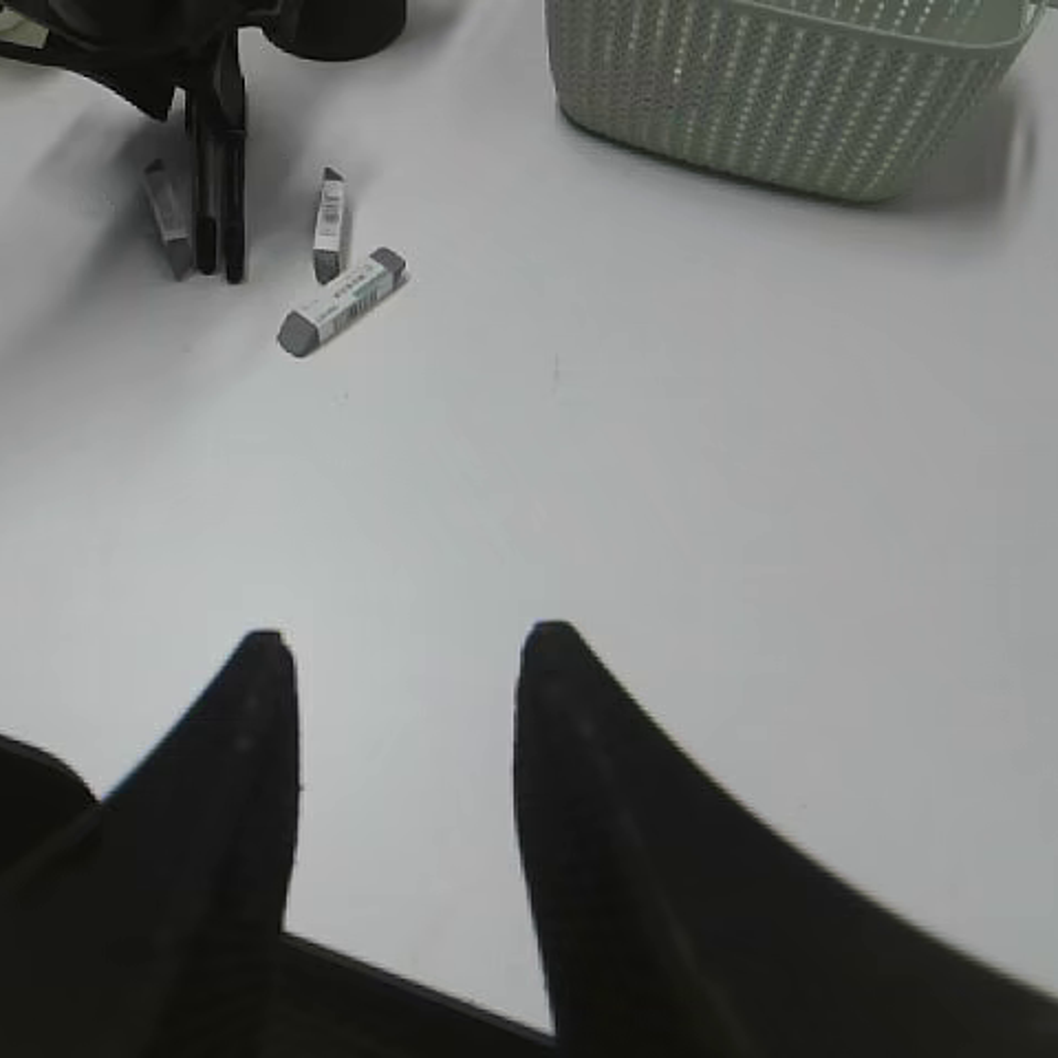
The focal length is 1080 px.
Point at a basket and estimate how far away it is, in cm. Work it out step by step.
Pixel: (823, 98)
Opposite edges: (560, 100), (979, 100)
Span in the image = 979 − 560 = 419 px
True span ≈ 17.3 cm
Depth = focal length × true span / span in the image = 1080 × 17.3 / 419 = 44.6 cm
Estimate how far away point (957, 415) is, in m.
0.417
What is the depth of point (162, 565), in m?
0.376
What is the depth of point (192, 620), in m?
0.364
